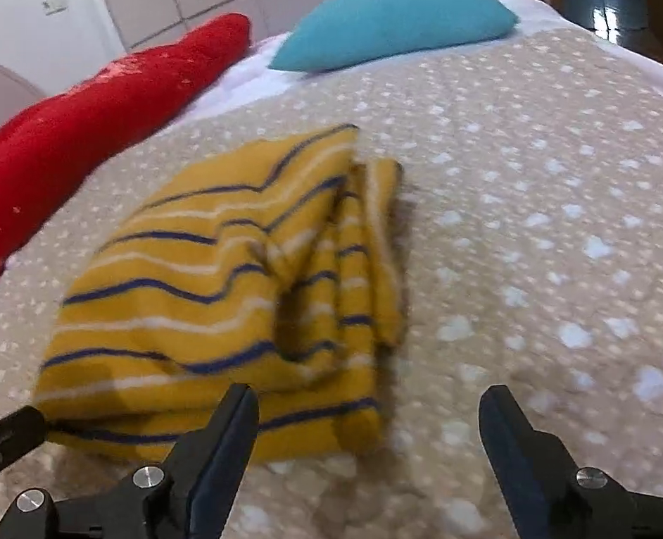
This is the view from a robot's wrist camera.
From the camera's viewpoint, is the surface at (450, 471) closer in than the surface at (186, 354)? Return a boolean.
True
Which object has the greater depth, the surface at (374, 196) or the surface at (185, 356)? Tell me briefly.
The surface at (374, 196), I'd say.
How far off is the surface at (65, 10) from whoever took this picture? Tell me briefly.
Estimated at 162cm.
